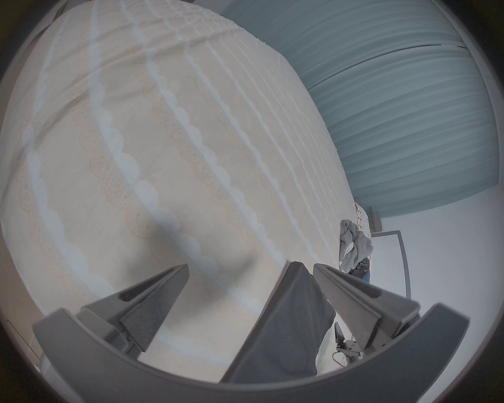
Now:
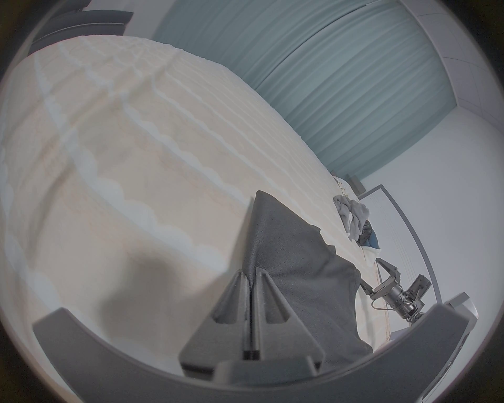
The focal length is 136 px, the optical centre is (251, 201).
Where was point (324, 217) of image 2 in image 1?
[318, 234]
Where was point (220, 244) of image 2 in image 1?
[163, 190]
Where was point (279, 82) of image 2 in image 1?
[334, 90]
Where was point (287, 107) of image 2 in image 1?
[335, 117]
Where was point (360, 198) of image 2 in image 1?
[373, 235]
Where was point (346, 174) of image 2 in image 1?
[369, 206]
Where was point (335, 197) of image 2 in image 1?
[343, 221]
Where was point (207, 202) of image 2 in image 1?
[173, 152]
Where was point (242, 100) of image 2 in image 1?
[281, 89]
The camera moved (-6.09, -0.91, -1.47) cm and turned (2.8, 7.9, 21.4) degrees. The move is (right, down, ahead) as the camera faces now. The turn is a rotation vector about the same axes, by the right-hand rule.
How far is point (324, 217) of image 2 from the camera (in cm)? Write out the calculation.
In image 1: (318, 234)
Lens distortion: too large to triangulate
Estimated depth ≈ 34.2 cm
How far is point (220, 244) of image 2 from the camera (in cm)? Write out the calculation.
In image 1: (163, 190)
Lens distortion: too large to triangulate
Estimated depth ≈ 10.7 cm
